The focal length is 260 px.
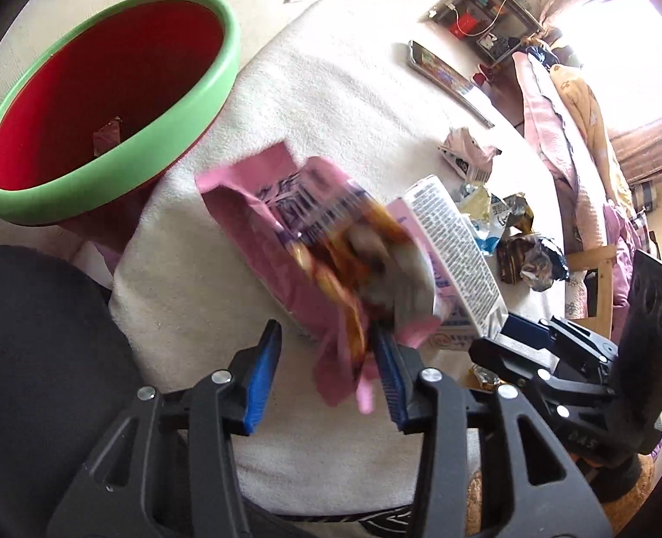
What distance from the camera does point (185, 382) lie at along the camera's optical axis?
0.388 feet

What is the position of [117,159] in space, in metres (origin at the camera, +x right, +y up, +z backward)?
(-0.108, 0.054, -0.091)

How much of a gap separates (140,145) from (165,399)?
0.119m

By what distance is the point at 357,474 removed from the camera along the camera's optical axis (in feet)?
0.480

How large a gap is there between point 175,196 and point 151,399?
113mm

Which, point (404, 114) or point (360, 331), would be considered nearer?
point (360, 331)

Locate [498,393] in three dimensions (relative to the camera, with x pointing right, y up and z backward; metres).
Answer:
(0.052, -0.039, -0.063)

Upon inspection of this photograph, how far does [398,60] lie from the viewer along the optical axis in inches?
9.21

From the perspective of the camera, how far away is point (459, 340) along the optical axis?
14.6cm

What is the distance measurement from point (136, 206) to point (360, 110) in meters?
0.186

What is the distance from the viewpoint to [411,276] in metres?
0.095

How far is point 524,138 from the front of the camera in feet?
1.847

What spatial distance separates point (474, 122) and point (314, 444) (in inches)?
15.27

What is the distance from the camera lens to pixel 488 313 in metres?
0.139

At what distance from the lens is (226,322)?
134mm

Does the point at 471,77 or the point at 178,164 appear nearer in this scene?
the point at 178,164

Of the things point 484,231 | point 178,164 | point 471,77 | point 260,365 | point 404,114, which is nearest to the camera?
point 260,365

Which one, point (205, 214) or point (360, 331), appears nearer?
point (360, 331)

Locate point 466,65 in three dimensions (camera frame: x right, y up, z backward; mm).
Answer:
(987, 1456, -1287)

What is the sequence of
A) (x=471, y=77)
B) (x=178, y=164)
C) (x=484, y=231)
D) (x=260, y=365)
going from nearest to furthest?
(x=260, y=365)
(x=178, y=164)
(x=484, y=231)
(x=471, y=77)

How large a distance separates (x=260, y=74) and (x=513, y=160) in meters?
0.360

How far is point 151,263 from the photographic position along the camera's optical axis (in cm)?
12.1

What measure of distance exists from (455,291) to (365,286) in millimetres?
62
